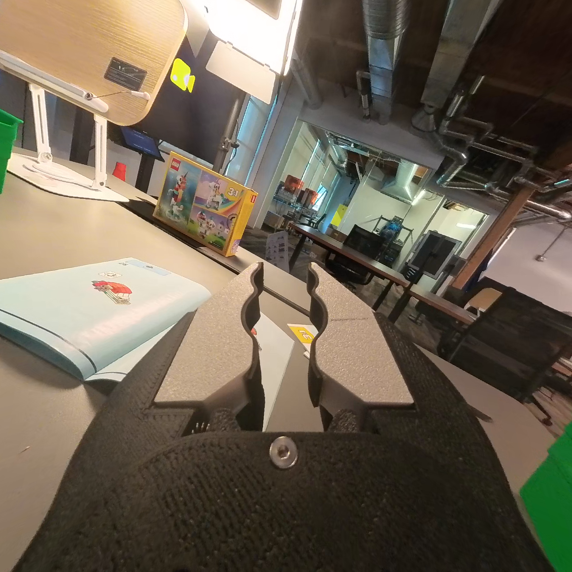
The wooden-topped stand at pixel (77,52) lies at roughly 42 centimetres from the camera.
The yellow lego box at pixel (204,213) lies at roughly 49 centimetres from the camera.
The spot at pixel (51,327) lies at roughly 17 centimetres from the camera.
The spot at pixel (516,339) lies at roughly 151 centimetres from the camera.
